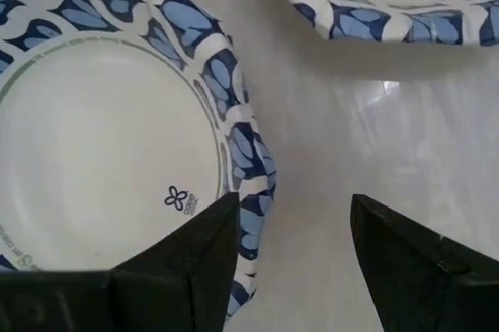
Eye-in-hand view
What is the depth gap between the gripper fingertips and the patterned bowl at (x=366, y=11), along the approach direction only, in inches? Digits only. 0.7
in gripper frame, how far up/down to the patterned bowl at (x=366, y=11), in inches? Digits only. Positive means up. 2.4
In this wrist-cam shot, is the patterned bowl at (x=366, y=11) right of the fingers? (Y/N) Y
